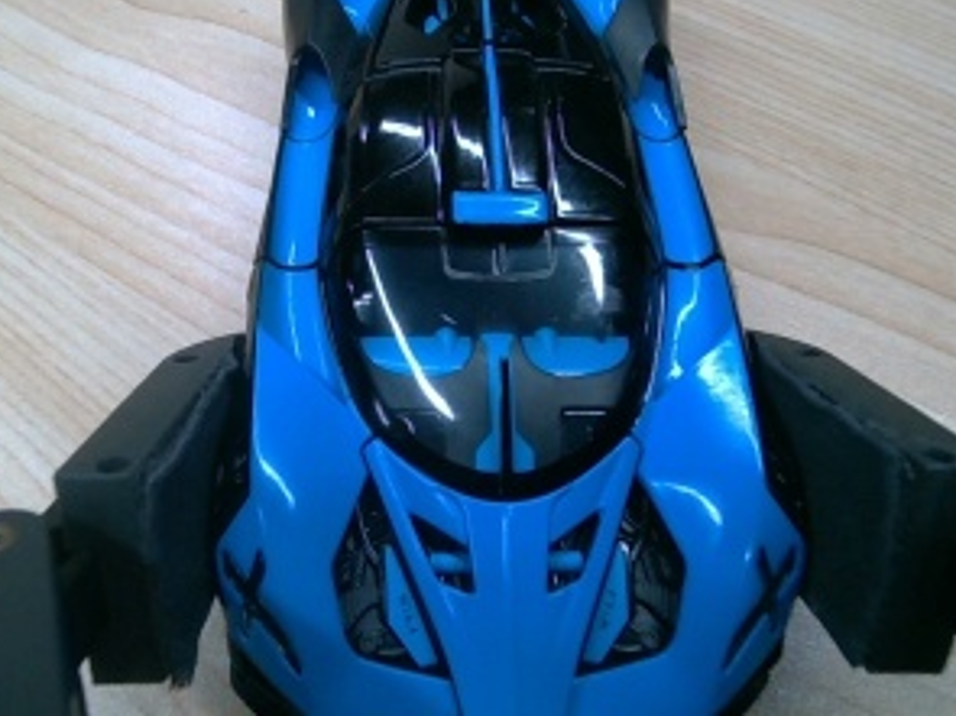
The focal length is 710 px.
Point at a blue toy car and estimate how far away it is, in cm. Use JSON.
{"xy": [510, 545], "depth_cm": 6.8}
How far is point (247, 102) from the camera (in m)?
0.145
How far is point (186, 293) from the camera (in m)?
0.123
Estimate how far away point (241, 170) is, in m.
0.136
